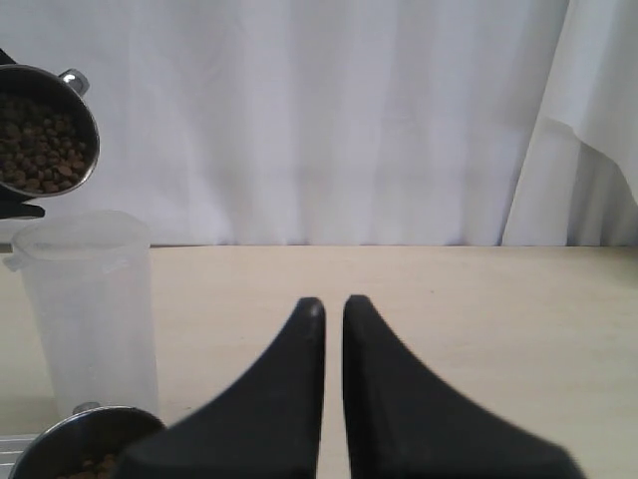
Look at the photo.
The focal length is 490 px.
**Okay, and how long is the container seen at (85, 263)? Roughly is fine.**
Tip to tip, the container seen at (85, 263) measures about 0.13 metres.

